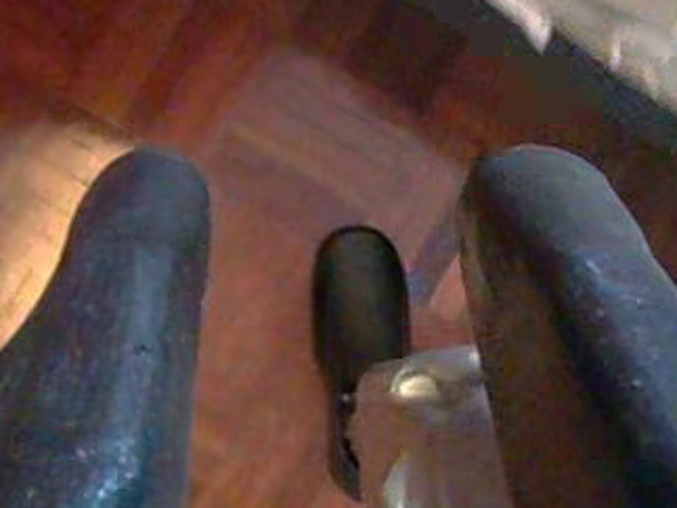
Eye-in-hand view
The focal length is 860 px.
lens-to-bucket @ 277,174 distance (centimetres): Not visible.
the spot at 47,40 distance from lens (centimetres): 60.8
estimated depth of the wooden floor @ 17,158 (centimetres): 61.1
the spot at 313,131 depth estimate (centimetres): 62.9
